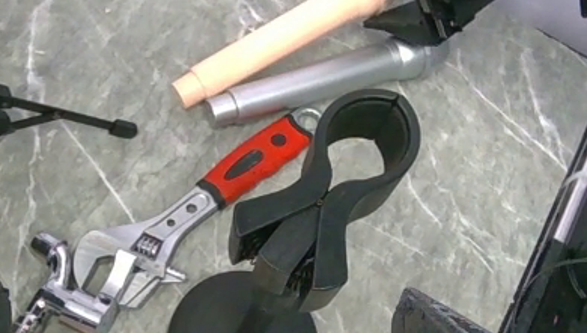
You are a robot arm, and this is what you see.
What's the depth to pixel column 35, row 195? About 48.8 centimeters
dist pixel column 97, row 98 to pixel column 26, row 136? About 6.8 centimeters
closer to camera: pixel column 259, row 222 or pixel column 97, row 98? Pixel column 259, row 222
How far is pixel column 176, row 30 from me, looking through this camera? About 60.4 centimeters
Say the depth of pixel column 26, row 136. About 51.1 centimeters
